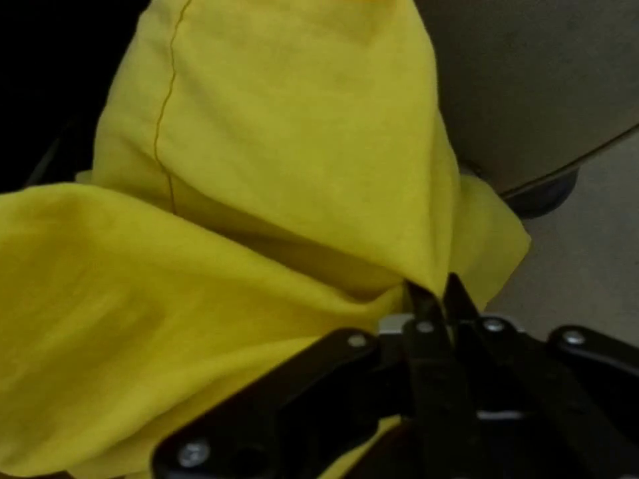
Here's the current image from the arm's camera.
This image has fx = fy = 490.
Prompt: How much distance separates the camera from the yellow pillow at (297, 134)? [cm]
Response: Approximately 17.8 cm.

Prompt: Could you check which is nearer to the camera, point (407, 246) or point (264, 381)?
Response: Point (264, 381).

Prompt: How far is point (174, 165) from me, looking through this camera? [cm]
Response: Approximately 18.9 cm.

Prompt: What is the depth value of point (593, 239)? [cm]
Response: Approximately 104.7 cm.

